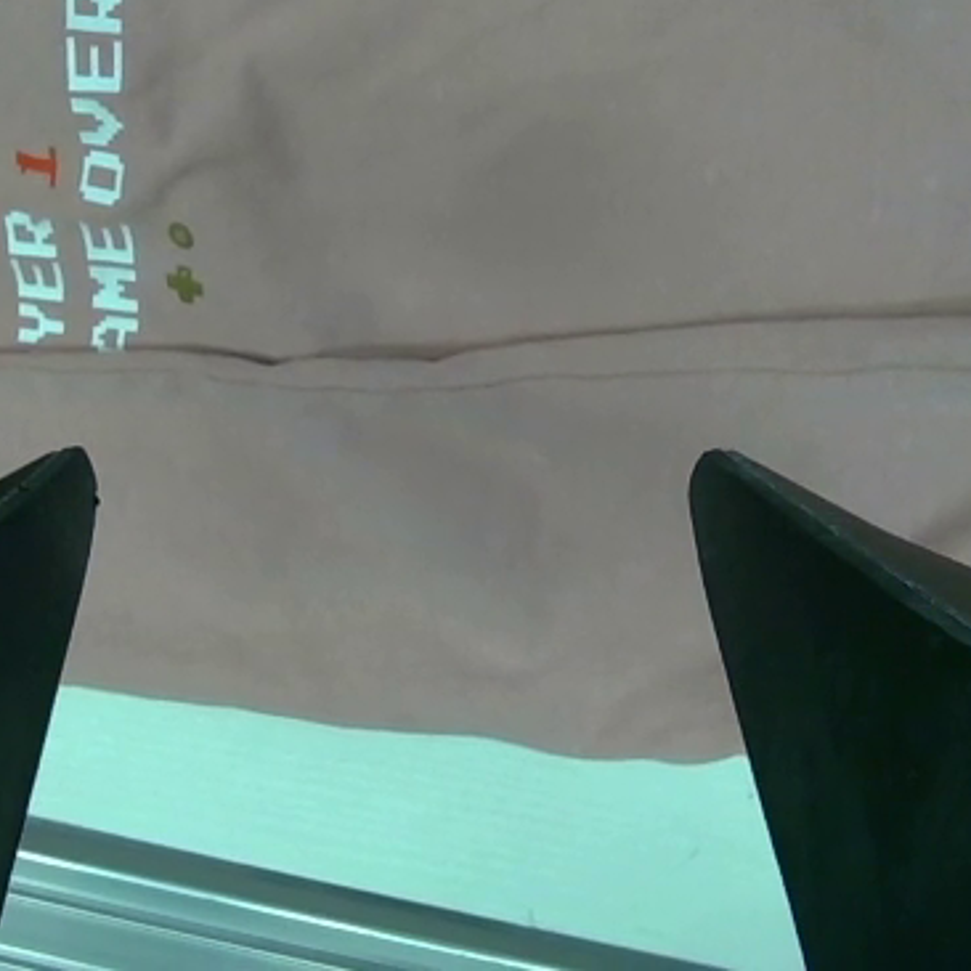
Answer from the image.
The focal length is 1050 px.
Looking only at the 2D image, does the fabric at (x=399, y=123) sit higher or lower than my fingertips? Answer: Higher
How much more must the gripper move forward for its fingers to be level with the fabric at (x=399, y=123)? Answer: Roughly 12.3 cm
